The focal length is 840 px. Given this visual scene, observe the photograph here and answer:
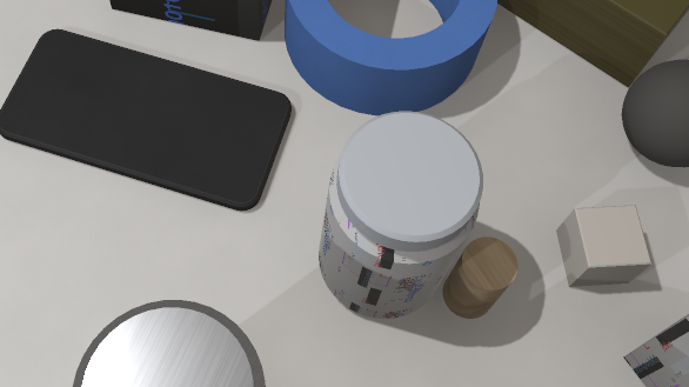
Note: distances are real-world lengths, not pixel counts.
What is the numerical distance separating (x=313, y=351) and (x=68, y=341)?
120 millimetres

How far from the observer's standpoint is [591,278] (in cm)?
43.1

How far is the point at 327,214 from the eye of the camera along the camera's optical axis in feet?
1.218

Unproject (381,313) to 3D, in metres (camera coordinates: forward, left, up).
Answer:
(0.412, -0.018, -0.058)

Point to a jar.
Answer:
(397, 212)

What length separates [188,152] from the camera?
0.446m

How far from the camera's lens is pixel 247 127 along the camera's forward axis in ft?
1.493

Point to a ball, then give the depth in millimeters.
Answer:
(681, 113), 430 millimeters

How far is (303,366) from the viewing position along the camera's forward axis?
16.27 inches

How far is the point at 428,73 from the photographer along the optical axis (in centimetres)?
44.0

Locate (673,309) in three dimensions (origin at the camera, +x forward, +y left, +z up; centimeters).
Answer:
(44.2, -16.5, -5.8)

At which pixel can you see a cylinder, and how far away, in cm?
(480, 278), 39.0 cm

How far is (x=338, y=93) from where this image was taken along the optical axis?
0.464 metres

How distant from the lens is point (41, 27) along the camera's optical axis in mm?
480
